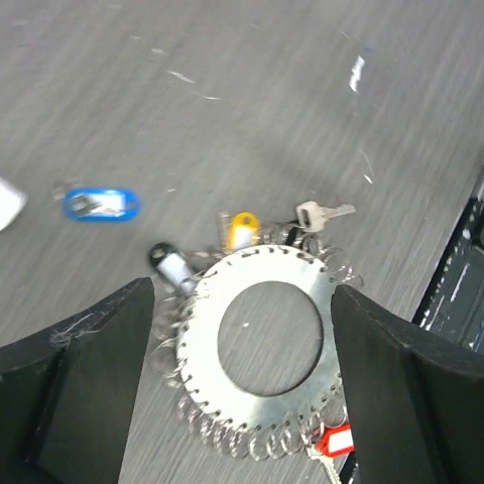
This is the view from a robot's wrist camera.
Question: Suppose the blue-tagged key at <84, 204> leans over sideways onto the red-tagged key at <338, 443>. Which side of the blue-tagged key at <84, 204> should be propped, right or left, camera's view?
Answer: right

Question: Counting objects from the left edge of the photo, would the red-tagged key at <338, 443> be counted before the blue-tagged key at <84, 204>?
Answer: no

